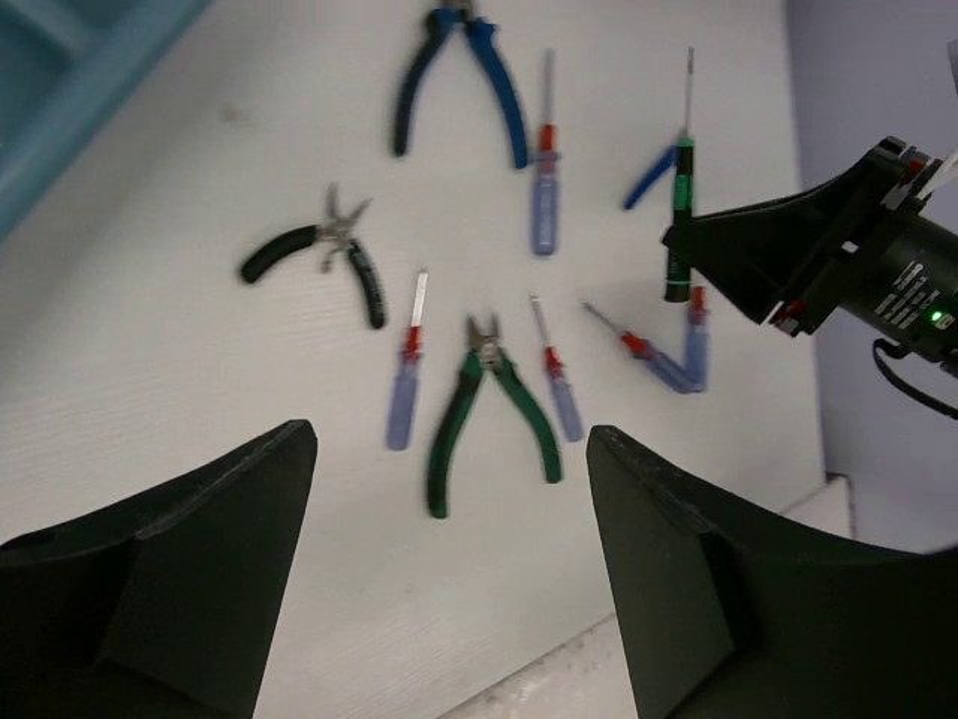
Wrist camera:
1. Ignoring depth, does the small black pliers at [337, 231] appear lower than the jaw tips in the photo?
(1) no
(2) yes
(1)
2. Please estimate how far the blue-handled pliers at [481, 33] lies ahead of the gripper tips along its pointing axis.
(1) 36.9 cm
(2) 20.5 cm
(1)
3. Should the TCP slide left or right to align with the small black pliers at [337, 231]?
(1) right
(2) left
(2)
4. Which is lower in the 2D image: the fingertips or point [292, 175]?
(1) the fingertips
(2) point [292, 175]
(1)
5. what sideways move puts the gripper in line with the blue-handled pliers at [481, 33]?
0.9 cm right
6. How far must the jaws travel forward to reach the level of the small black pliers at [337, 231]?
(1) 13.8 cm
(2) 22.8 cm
(2)
